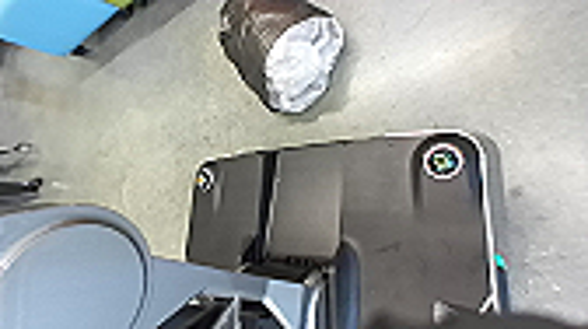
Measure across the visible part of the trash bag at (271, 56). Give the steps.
Actual size ≈ 30.5 cm
Opposite edges: (229, 56), (334, 56)
Size in pixels = 334 - 229 = 105 px
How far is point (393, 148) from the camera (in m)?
0.54
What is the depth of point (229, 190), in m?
0.74
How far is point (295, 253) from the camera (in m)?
0.63
